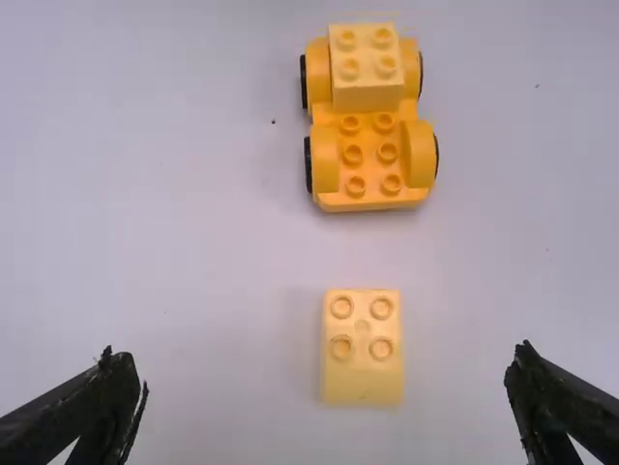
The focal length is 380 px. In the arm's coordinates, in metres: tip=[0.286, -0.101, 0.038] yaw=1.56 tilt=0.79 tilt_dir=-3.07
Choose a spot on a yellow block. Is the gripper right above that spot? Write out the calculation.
Yellow block: pixel (363, 373)
Going straight down, the gripper lands at: (330, 370)
Gap right in the image ≈ 0.012 m
Gap up in the image ≈ -0.001 m
Image right, in the arm's axes = (cos(yaw), sin(yaw)) = (cos(1.56), sin(1.56)) = (0.011, 1.000)
Image up, in the arm's axes = (-sin(yaw), cos(yaw)) = (-1.000, 0.011)
Move = gap right × image right + gap up × image up = 0.012 × (0.011, 1.000) + (-0.001) × (-1.000, 0.011) = (0.001, 0.012) m
Goal = tip + move = (0.286, -0.101) + (0.001, 0.012) = (0.287, -0.089) m
Distance to move = √(0.001² + 0.012²) = 0.012 m
Lined up (within 0.02 m)? 0.012 < 0.02, so yes
